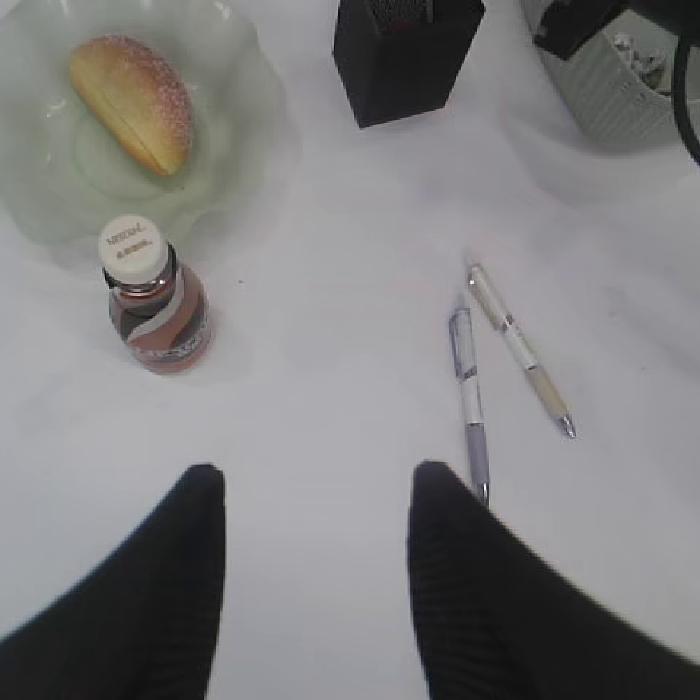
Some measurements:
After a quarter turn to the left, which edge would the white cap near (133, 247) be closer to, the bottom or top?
bottom
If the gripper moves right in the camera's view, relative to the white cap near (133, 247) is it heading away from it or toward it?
away from it
